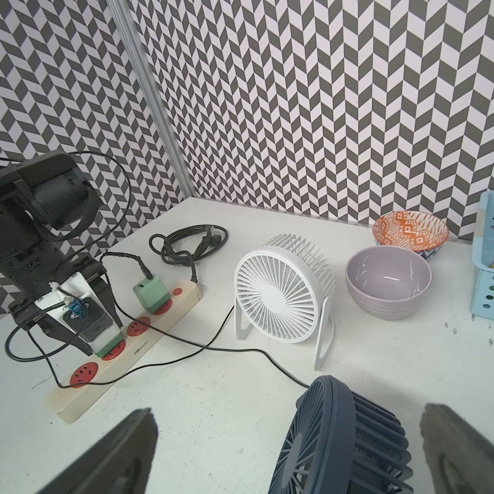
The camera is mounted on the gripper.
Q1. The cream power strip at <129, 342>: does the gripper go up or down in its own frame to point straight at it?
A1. down

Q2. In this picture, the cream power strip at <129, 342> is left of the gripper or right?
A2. left

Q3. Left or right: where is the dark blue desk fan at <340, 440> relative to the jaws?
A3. right

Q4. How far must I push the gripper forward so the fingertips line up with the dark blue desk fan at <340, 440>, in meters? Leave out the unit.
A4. 0.042

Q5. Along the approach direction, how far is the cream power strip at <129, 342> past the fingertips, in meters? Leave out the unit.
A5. 0.254

